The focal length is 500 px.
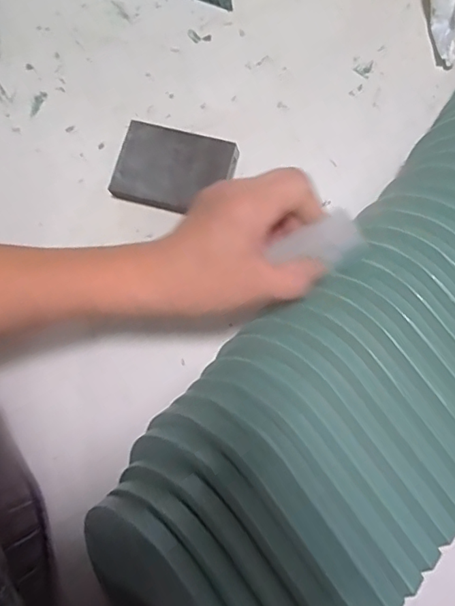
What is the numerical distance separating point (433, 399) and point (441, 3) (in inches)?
13.95

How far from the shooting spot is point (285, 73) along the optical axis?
1.513 feet

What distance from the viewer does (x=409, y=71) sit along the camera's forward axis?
0.439 metres

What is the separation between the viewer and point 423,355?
32.0 cm

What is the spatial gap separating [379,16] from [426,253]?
0.279 m

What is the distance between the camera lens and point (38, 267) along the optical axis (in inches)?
12.84

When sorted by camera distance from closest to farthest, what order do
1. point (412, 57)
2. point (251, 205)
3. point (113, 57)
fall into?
1. point (251, 205)
2. point (412, 57)
3. point (113, 57)

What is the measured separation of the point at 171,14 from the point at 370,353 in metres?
0.387

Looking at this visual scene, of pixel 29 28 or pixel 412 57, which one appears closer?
pixel 412 57

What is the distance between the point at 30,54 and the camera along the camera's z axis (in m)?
0.500

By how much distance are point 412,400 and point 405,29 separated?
13.97 inches

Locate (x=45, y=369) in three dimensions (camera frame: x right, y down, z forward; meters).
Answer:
(-0.144, 0.050, 0.456)

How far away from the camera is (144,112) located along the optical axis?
0.481 metres

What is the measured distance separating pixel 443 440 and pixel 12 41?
52.5 cm

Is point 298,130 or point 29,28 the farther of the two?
point 29,28

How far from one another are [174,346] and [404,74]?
1.082ft

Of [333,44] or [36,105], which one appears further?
[36,105]

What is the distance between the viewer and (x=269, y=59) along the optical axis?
0.463 metres

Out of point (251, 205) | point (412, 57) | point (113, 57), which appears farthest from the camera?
point (113, 57)

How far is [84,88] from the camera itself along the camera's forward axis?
49.1cm

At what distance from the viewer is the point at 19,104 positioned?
49.8cm

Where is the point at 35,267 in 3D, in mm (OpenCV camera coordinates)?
(-113, -24, 326)

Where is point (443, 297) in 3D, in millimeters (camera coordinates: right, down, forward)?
(144, -4, 319)
